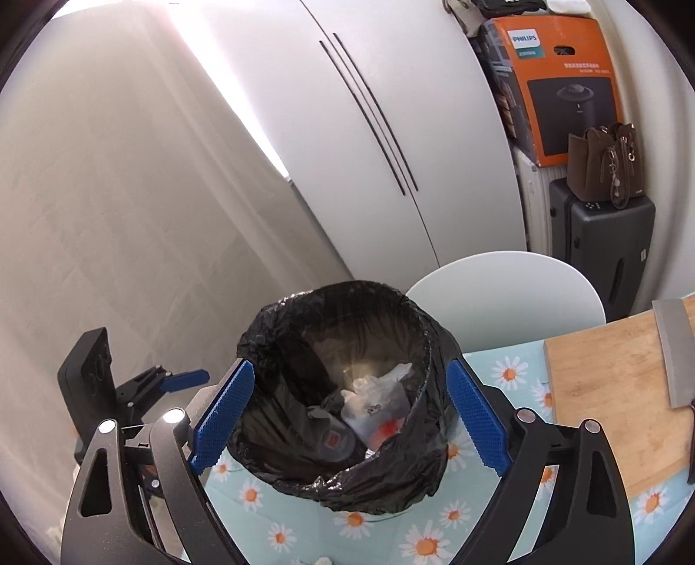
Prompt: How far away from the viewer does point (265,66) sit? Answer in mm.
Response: 818 mm

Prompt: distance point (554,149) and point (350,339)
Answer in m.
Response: 0.888 m

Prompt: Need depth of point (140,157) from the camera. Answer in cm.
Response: 55.8 cm

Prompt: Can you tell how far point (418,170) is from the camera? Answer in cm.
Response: 105.3 cm

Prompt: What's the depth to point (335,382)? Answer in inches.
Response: 16.0 in

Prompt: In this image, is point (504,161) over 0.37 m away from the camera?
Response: Yes

